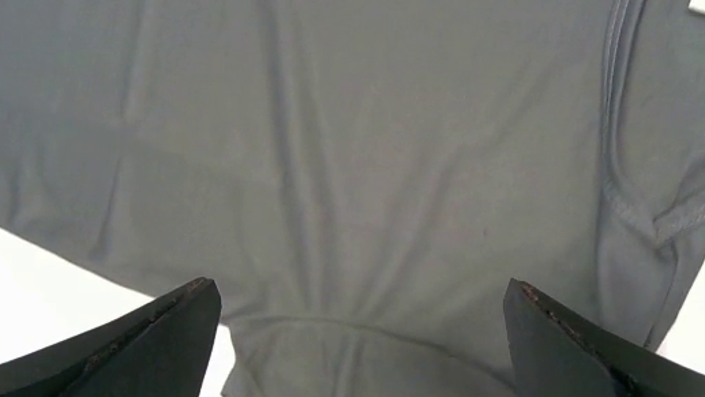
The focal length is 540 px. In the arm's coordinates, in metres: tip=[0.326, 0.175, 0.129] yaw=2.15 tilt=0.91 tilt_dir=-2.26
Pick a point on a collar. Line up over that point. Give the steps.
Collar: at (614, 90)
Going straight down, the gripper lands at: (454, 260)
Offset right in the picture: about 0.070 m
Offset up in the picture: about 0.077 m
Picture right, in the arm's axes = (cos(yaw), sin(yaw)) = (cos(2.15), sin(2.15)) = (-0.547, 0.837)
Picture up, in the arm's axes = (-sin(yaw), cos(yaw)) = (-0.837, -0.547)
Move = offset right * picture right + offset up * picture up = 0.070 * (-0.547, 0.837) + 0.077 * (-0.837, -0.547) = (-0.103, 0.016) m
New position = tip + move = (0.326, 0.175) + (-0.103, 0.016) = (0.223, 0.191) m
Length of the move = sqrt((-0.103)^2 + 0.016^2) = 0.104 m
Lined up to begin with (within 0.02 m)? 0.104 >= 0.02, so no
